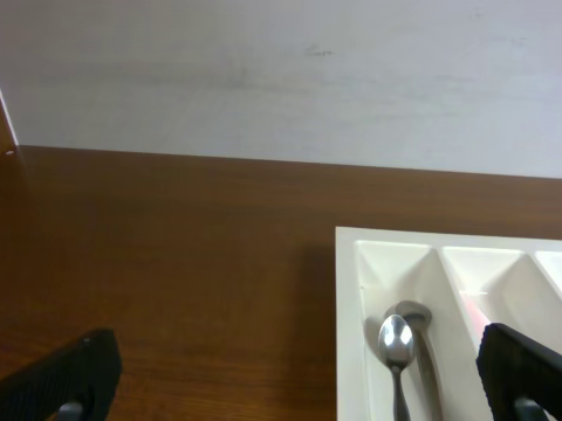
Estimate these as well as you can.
| fingertips to the spoon at pixel (396,333) along approach axis | 15cm |
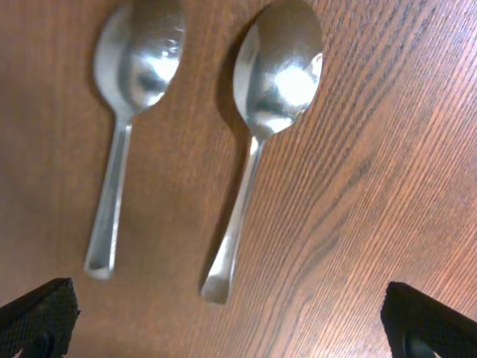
| fingertips to the spoon at pixel (279,60) along approach axis | 9cm |
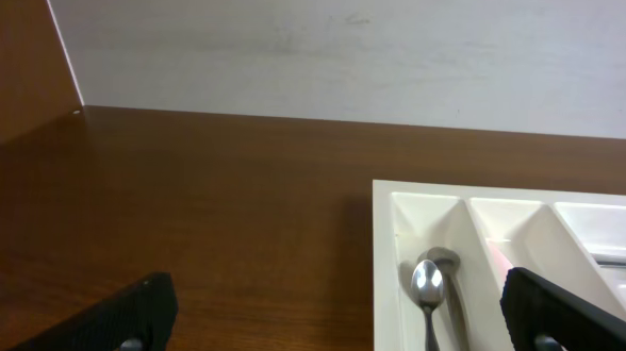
| fingertips to the spoon at pixel (427,278) along approach axis | 15cm |
